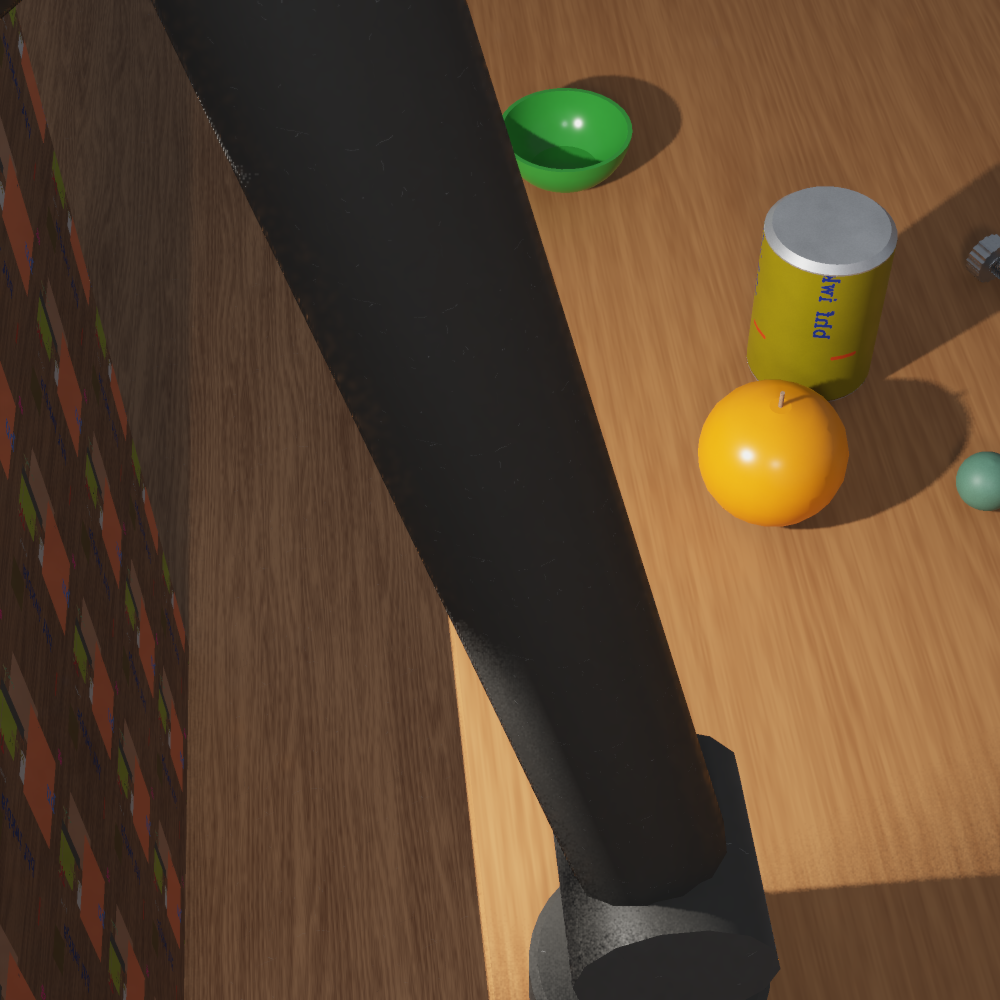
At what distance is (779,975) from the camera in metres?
0.779

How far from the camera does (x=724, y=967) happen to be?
25.93 inches

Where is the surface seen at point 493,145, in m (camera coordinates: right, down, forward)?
(-0.001, -0.080, 0.384)

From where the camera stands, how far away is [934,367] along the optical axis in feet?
3.367

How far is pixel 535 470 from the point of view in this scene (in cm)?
44.8

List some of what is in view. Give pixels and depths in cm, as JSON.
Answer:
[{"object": "bowl", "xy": [567, 138], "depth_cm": 116.0}]

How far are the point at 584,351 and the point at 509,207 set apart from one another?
64.5cm

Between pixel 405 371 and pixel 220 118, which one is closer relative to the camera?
pixel 220 118

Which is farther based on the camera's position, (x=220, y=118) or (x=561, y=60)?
(x=561, y=60)

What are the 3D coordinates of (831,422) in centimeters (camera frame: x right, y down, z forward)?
(17.8, -4.2, 90.9)

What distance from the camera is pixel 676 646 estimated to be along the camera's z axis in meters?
0.898

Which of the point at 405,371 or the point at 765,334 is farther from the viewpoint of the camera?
the point at 765,334

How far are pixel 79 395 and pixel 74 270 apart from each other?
115 millimetres

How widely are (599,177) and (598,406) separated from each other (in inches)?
7.21

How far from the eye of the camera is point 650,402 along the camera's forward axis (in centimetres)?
101.1

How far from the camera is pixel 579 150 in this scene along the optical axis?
1.157 m

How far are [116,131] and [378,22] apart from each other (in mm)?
2397

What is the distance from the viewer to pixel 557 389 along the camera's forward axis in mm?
440
